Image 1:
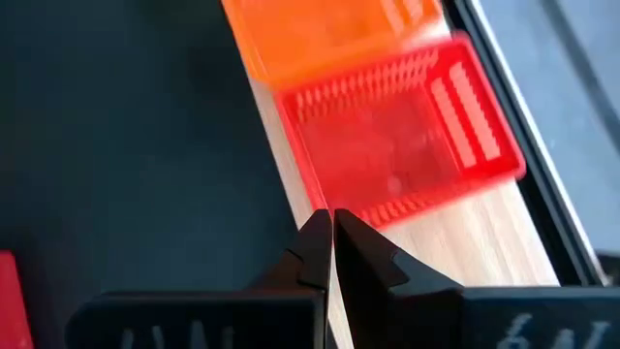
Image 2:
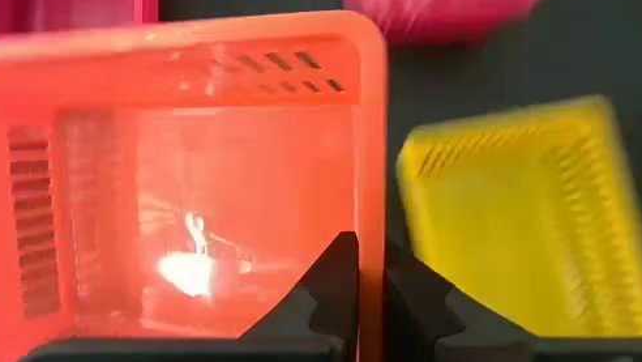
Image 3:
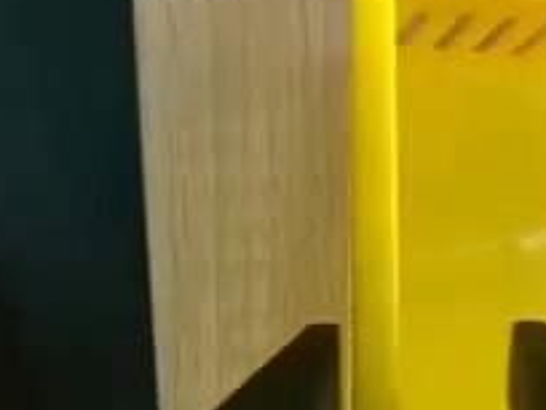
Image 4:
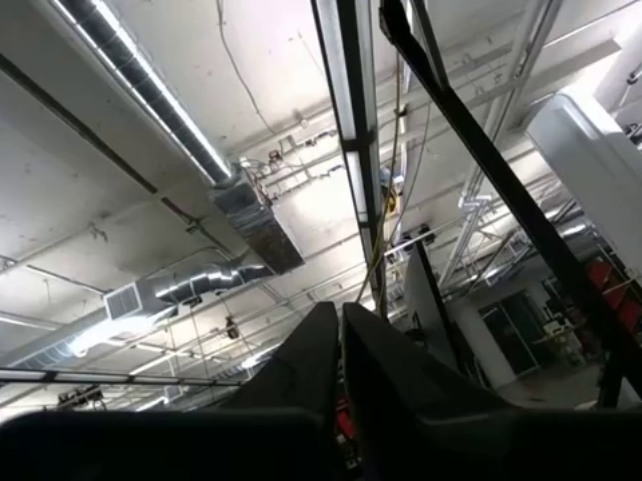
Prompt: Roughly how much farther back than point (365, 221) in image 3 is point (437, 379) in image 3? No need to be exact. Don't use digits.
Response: three inches

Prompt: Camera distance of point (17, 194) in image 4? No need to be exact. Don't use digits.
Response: sixty-nine inches

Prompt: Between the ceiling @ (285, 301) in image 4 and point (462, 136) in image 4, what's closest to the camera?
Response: point (462, 136) in image 4

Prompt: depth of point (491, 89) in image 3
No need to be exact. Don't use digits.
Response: six inches

